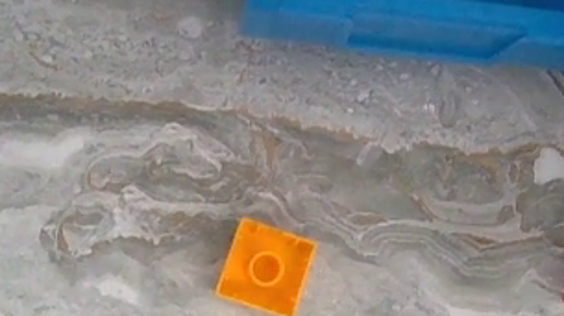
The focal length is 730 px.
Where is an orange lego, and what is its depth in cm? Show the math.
Pixel: (267, 268)
Edges: (228, 255), (306, 281)
Span in the image = √((306 − 228)² + (281 − 255)²) = 82 px
Physical span ≈ 3.3 cm
Depth = focal length × physical span / span in the image = 730 × 3.3 / 82 = 29.4 cm
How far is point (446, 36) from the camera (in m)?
0.296
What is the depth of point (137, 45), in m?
0.315
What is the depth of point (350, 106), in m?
0.329
